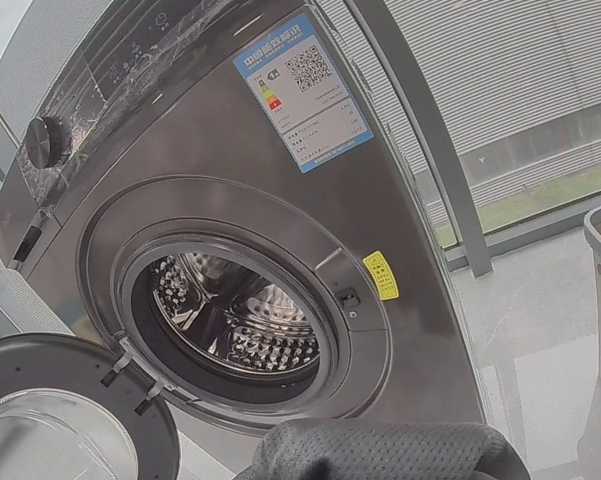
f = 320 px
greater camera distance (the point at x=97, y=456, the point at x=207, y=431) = point at x=207, y=431
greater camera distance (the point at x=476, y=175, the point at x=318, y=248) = point at x=476, y=175
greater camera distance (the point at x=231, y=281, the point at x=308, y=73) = point at x=231, y=281
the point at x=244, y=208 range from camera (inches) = 12.4
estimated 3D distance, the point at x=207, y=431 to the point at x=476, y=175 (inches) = 41.7
